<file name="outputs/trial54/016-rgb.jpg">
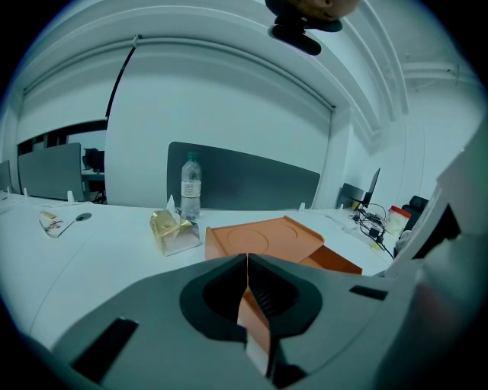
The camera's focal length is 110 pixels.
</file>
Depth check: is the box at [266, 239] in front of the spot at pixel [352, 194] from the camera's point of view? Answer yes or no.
yes

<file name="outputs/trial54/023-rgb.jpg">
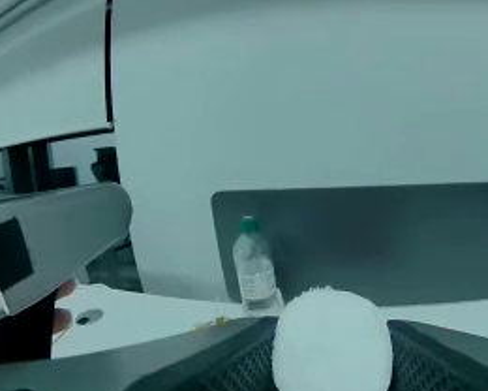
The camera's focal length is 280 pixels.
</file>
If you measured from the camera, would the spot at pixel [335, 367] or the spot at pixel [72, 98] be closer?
the spot at pixel [335, 367]

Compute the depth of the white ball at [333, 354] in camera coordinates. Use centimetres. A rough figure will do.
9 cm

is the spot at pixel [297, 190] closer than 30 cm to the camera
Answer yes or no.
no

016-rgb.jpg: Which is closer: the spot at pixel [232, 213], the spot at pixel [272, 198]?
the spot at pixel [232, 213]

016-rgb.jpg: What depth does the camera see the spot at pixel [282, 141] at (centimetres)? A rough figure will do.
79 cm

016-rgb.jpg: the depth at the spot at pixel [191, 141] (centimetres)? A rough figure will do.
59 cm

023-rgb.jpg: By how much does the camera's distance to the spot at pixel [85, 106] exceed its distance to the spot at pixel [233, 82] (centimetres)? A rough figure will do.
25 cm

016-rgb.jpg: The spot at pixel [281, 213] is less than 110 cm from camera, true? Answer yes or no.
yes

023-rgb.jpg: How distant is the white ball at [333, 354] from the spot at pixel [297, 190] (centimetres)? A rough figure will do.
42 cm

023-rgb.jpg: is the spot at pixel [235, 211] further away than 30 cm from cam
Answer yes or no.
yes

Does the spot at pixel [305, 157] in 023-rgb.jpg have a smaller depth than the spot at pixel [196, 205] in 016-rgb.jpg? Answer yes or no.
no

